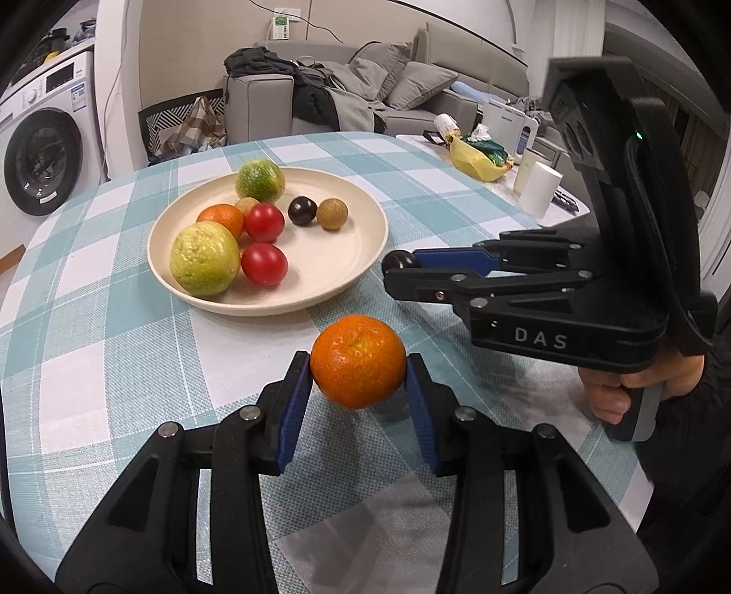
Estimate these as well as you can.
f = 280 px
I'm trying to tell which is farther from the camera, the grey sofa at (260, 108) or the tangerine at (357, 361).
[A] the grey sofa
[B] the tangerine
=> A
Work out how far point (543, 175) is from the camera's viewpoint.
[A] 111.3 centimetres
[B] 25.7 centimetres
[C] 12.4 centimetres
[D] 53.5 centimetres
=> D
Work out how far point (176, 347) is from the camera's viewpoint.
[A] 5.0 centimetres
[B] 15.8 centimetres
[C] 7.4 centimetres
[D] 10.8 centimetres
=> B
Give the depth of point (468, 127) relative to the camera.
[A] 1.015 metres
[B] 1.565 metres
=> B
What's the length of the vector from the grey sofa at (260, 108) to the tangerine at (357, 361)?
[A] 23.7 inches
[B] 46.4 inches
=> B
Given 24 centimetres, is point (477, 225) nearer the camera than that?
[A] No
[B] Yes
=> A
